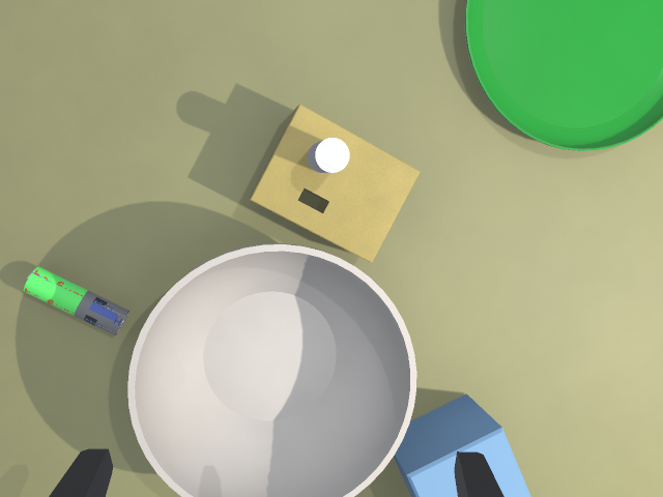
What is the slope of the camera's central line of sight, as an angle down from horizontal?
79°.
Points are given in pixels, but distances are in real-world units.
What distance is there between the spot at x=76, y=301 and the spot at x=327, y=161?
15 centimetres.
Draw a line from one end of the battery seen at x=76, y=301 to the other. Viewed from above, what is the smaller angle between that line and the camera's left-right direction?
29°.
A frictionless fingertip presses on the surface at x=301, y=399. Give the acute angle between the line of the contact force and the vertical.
0°.
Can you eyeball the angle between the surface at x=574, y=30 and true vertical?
90°.
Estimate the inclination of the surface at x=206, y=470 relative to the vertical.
23°.
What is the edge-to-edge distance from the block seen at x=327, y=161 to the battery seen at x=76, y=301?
8 centimetres.
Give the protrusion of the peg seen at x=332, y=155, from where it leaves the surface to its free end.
3 centimetres.
